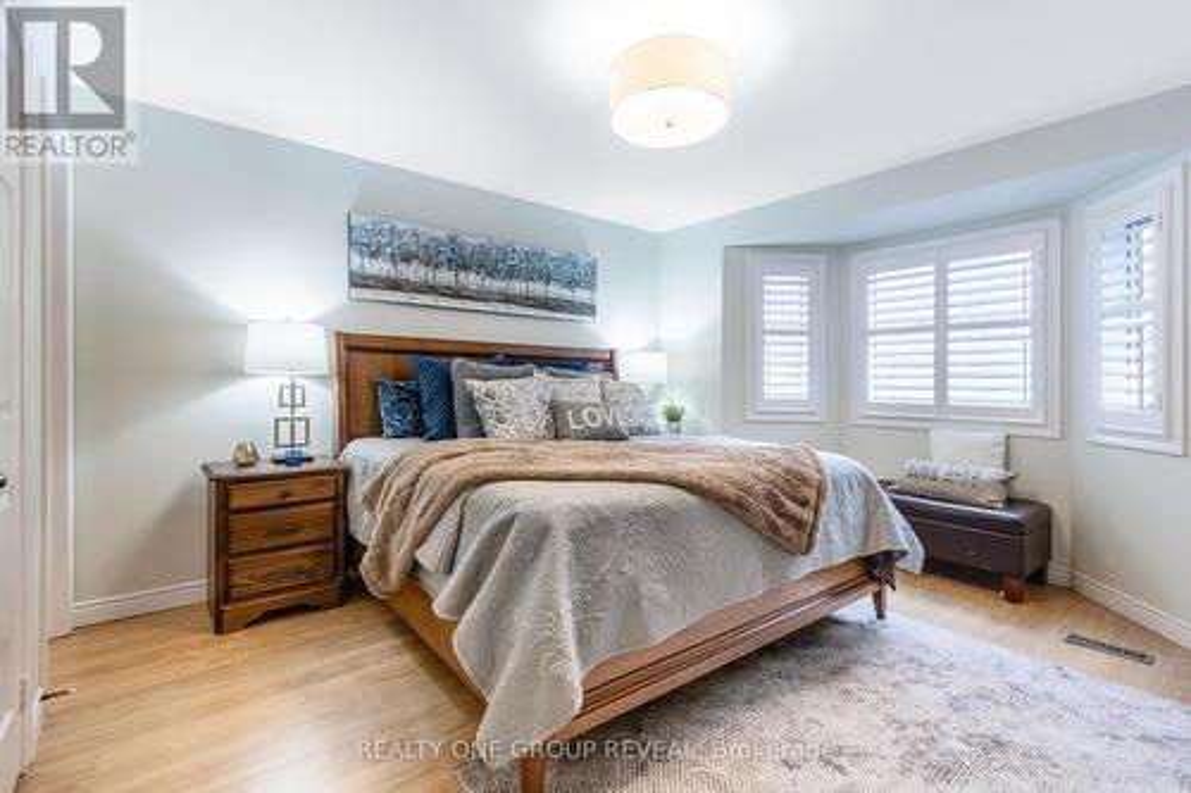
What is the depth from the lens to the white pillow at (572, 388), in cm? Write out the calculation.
Edges: (546, 386), (602, 387)
Physical span parallel to the image plane ≈ 32.5 cm
Span in pixels = √((602 − 546)² + (387 − 386)²) = 56 px
Focal length ≈ 560 px
Depth = focal length × physical span / span in pixels = 560 × 32.5 / 56 = 325.0 cm
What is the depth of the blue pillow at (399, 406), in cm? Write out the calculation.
Edges: (398, 380), (398, 438)
Physical span parallel to the image plane ≈ 32.1 cm
Span in pixels = 438 − 380 = 58 px
Depth = focal length × physical span / span in pixels = 560 × 32.1 / 58 = 309.9 cm
